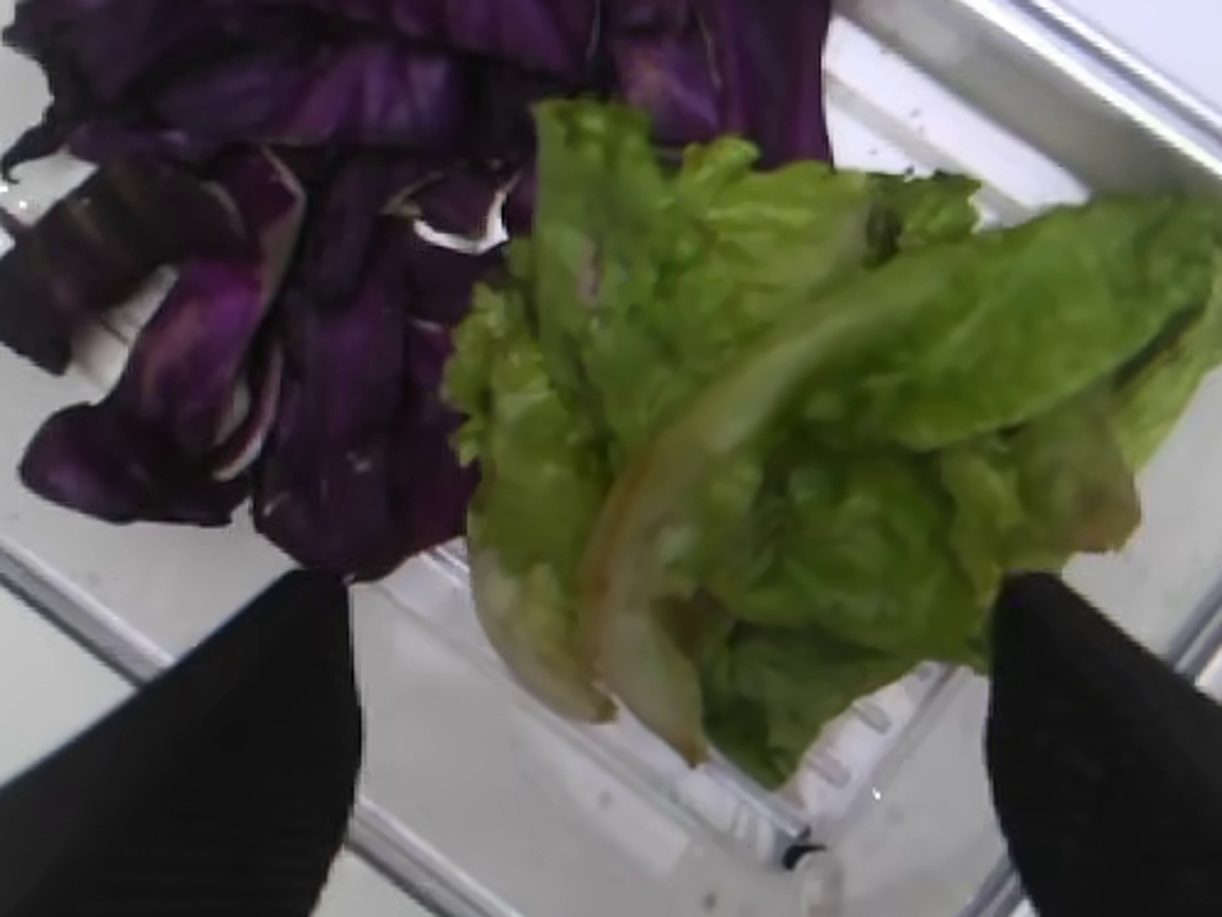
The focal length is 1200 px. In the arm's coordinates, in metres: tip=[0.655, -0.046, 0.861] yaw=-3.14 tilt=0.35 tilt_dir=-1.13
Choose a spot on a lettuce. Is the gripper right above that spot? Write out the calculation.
Lettuce: at (827, 433)
Where the gripper would land: (724, 549)
Error right in the image ≈ 0.014 m
Error up in the image ≈ 0.016 m
Image right, in the arm's axes = (cos(yaw), sin(yaw)) = (cos(-3.14), sin(-3.14)) = (-1.000, -0.002)
Image up, in the arm's axes = (-sin(yaw), cos(yaw)) = (0.002, -1.000)
Move = error right × image right + error up × image up = 0.014 × (-1.000, -0.002) + 0.016 × (0.002, -1.000) = (-0.014, -0.016) m
New position = tip + move = (0.655, -0.046) + (-0.014, -0.016) = (0.641, -0.062) m
Length of the move = √((-0.014)² + (-0.016)²) = 0.021 m
Lined up (within 0.02 m)? 0.021 ≥ 0.02, so no
